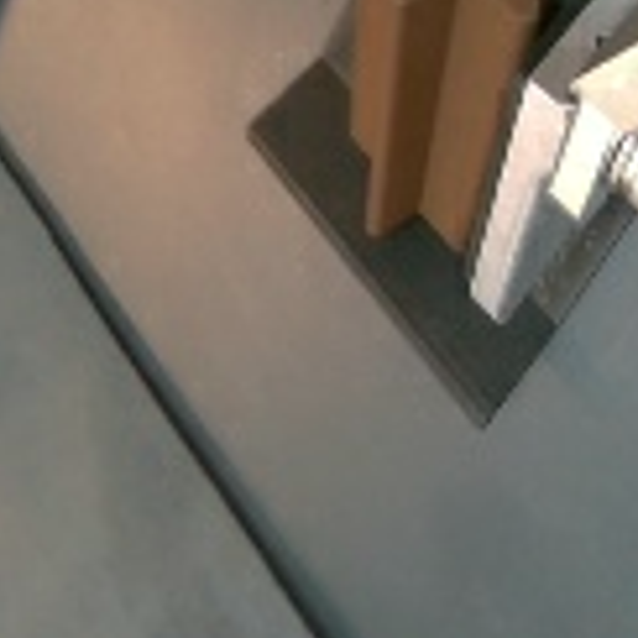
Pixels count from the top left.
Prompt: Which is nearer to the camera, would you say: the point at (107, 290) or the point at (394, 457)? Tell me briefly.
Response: the point at (394, 457)

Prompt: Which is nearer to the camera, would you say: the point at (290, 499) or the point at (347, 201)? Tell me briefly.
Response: the point at (347, 201)

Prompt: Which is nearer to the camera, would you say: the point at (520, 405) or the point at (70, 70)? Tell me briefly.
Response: the point at (520, 405)

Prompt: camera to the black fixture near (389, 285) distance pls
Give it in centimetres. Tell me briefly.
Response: 29.2 cm from the camera.

